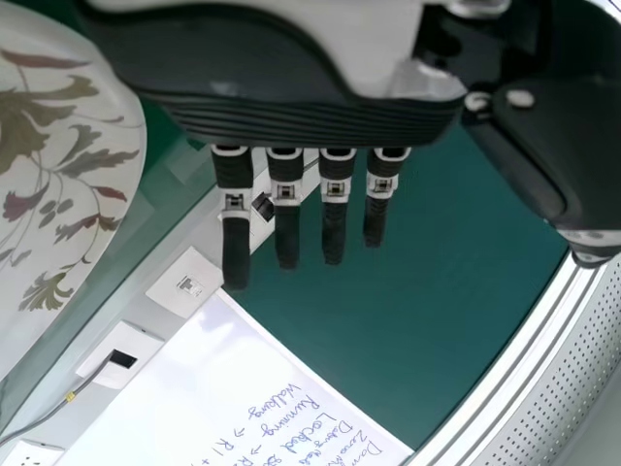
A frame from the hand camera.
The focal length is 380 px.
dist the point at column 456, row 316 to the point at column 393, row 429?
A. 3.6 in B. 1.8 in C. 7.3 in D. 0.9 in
C. 7.3 in
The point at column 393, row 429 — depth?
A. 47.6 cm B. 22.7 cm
A. 47.6 cm
